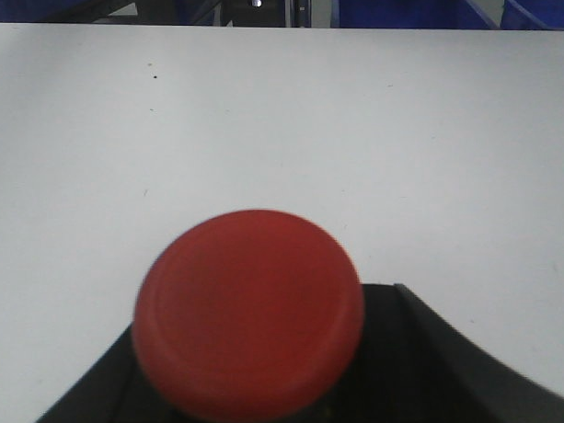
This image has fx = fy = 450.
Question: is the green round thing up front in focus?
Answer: It's red, not green, and it looks blurry.

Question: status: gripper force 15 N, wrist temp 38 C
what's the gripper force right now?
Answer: 15 N

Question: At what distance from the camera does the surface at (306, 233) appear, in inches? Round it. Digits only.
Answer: 4

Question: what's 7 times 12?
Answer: 84

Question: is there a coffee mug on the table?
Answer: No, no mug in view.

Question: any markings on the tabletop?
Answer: A few small dark specks.

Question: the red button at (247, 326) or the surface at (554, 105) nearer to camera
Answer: red button at (247, 326)

